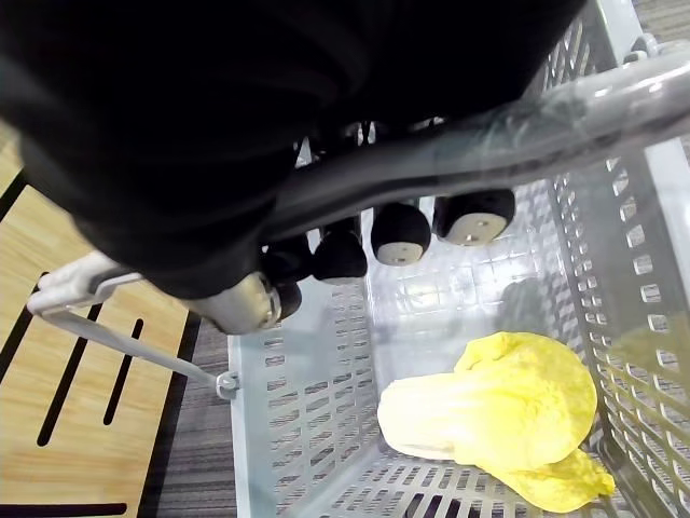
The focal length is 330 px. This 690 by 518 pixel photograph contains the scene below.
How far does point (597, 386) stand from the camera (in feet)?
0.819

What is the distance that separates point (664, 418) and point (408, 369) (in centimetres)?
21.8

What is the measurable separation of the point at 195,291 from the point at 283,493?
22.3 centimetres

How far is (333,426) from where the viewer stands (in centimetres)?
29.5

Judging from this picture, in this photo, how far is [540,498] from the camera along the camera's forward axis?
21.2 centimetres

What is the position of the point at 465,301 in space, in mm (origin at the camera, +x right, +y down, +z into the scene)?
(133, 31, 337)

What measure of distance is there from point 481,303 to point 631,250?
0.187m

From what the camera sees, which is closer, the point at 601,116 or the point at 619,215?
the point at 601,116

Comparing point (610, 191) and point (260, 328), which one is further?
point (610, 191)

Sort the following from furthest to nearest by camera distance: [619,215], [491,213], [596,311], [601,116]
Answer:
[596,311] > [619,215] > [491,213] > [601,116]

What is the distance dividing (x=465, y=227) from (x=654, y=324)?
4.70 inches

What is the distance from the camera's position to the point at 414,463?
1.012 feet

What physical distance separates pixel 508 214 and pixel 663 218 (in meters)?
0.083

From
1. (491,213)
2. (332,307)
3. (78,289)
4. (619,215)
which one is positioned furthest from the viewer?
(332,307)

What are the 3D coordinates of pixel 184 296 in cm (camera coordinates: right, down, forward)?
(-3.7, 0.6, 7.9)

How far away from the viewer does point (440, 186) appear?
7.0 cm

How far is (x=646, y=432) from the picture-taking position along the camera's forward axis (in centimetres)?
17.5

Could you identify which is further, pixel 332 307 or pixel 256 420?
pixel 332 307

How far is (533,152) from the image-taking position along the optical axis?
0.062 metres

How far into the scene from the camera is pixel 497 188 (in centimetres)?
7.1

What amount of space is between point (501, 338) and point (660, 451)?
115mm

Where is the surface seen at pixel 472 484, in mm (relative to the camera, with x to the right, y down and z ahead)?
(109, 170, 260)

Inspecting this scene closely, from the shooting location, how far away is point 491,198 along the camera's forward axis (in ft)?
0.258
